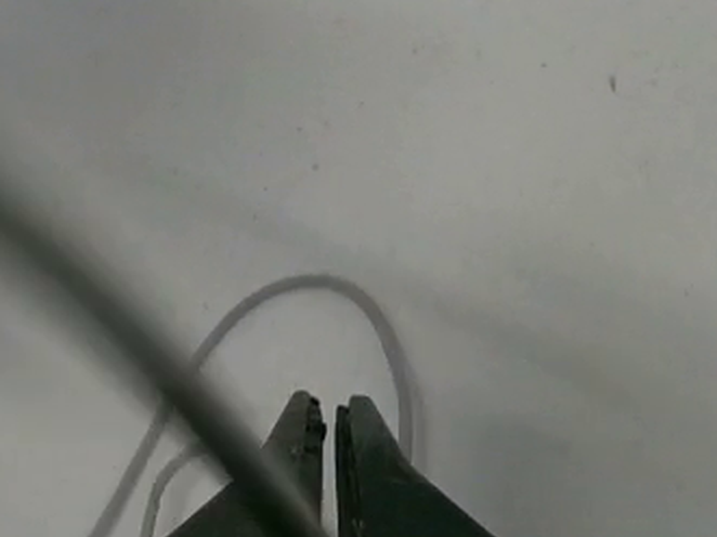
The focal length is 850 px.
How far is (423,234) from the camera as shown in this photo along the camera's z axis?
26.2 cm

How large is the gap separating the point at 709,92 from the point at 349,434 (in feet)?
0.521

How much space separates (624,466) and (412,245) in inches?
3.51

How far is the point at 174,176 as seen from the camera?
319 mm

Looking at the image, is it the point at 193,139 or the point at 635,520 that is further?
the point at 193,139

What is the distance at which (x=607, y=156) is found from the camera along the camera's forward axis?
23.8cm

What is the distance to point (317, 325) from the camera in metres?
0.273

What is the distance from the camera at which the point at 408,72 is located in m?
0.278

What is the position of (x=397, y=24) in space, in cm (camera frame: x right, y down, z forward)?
(1.3, -8.1, 28.4)

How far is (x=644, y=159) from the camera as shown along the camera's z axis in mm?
233

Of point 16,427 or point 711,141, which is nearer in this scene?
point 711,141

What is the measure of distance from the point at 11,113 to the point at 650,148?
0.278 m

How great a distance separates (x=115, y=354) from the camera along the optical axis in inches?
12.39

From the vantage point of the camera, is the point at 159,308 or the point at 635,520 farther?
the point at 159,308

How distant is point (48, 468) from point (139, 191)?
0.364ft

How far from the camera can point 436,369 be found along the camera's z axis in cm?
25.0

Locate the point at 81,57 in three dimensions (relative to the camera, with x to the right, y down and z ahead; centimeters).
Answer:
(-11.9, -9.0, 36.2)

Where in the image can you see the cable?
(68, 276)
